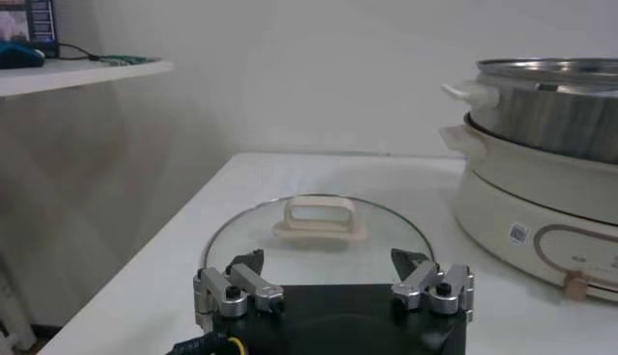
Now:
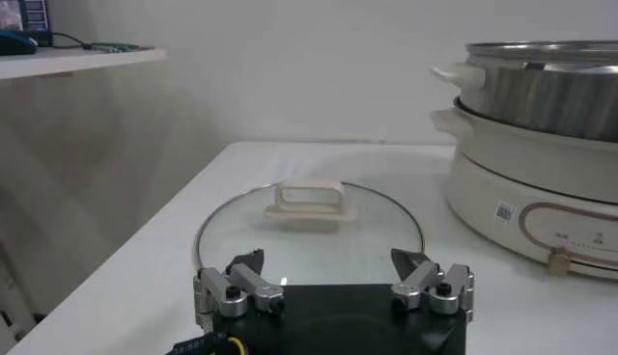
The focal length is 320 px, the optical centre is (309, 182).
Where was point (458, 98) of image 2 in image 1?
[468, 115]
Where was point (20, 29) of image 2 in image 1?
[27, 39]
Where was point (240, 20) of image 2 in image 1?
[247, 33]
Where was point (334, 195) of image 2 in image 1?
[344, 213]
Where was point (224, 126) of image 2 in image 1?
[229, 138]
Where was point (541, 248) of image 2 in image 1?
[556, 271]
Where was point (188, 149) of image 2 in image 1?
[192, 160]
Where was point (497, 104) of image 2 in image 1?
[510, 124]
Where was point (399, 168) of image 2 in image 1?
[405, 182]
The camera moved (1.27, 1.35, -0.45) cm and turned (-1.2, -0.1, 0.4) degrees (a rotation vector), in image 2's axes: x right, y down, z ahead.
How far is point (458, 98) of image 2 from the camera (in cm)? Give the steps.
Match in image 1: (468, 115)
Lens distortion: small
With the camera's turn undone = (468, 115) rotated by (1.2, 0.1, -0.4) degrees = (469, 107)
Parallax in x = 469 − 458 = 11 px
Pixels from centre = 469 − 309 = 160 px
Depth = (focal length × move right − pixels from centre × move ahead) / parallax = (320 × 1.27 − 160 × (-0.45)) / 11 = (406.4 − (-72)) / 11 = 478.4 / 11 = 43.5 cm
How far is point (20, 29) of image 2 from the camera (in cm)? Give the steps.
Match in image 1: (27, 39)
Lens distortion: small
With the camera's turn undone = (27, 39) rotated by (1.2, 0.1, -0.4) degrees = (24, 33)
Parallax in x = 24 − 20 = 4 px, too small to triangulate
Depth ≈ 63.9 cm
